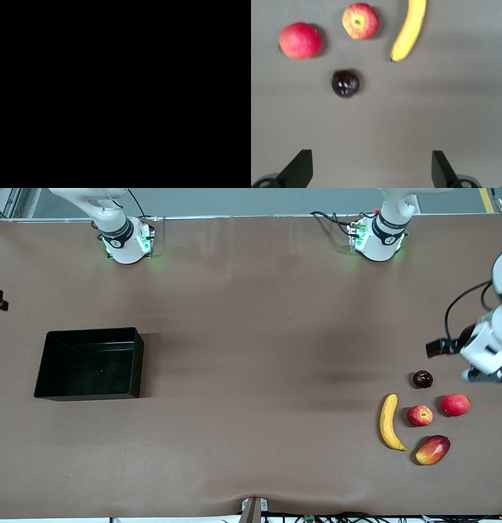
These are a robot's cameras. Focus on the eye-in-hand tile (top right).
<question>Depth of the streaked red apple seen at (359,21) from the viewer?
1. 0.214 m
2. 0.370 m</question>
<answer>2. 0.370 m</answer>
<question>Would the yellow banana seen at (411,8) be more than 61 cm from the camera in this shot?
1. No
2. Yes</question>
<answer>1. No</answer>
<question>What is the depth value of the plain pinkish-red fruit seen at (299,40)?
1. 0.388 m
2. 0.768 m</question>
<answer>1. 0.388 m</answer>
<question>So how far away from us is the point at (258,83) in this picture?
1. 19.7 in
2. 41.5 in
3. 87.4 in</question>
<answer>1. 19.7 in</answer>
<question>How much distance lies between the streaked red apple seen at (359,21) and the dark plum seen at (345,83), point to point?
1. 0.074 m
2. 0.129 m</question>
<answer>2. 0.129 m</answer>
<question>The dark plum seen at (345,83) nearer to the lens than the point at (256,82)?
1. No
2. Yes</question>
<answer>2. Yes</answer>
